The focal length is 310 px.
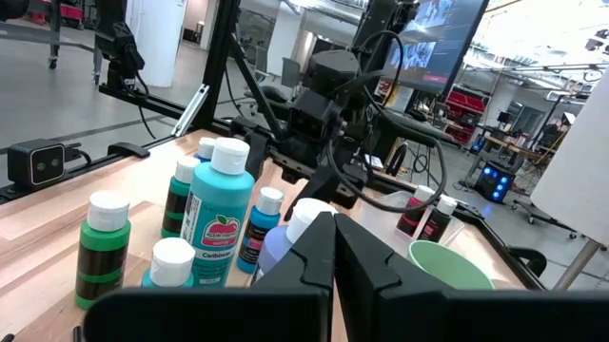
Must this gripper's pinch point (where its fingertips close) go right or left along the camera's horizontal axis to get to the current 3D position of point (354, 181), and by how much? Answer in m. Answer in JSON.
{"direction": "right", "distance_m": 0.047}

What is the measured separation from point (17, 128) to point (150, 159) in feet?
7.29

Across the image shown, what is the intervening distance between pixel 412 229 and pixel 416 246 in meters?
0.24

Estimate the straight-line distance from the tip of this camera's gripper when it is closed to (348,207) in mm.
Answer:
293

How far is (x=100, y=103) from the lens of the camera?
2911 mm

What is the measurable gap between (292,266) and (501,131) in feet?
16.82

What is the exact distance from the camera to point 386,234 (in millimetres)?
551

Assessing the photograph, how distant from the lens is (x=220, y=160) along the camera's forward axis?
0.24 metres

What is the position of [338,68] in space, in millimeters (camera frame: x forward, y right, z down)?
(374, 40, -126)

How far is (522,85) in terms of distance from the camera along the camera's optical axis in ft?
14.41

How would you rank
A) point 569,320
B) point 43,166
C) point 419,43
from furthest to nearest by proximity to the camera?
1. point 419,43
2. point 43,166
3. point 569,320

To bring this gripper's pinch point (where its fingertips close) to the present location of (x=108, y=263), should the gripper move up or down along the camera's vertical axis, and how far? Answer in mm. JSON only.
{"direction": "down", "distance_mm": 54}

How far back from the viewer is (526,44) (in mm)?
4228

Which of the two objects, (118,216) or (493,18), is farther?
(493,18)

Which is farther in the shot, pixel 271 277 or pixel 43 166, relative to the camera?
pixel 43 166

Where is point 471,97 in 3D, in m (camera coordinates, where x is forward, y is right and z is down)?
(4.636, 2.506, -1.135)

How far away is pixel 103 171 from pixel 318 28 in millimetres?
4702

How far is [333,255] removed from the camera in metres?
0.08

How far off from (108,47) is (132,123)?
226.9 centimetres

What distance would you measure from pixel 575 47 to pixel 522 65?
1.927ft

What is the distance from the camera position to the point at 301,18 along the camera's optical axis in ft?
14.95

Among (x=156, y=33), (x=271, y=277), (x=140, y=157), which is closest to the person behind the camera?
(x=271, y=277)

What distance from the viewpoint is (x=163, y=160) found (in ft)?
1.80

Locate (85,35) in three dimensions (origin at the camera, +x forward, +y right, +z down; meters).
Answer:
(4.031, -2.899, -1.806)

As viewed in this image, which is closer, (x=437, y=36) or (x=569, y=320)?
(x=569, y=320)

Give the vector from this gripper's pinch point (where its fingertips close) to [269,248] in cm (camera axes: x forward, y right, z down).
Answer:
(15.1, -4.0, 4.5)

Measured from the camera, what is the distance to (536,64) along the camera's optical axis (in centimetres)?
426.8
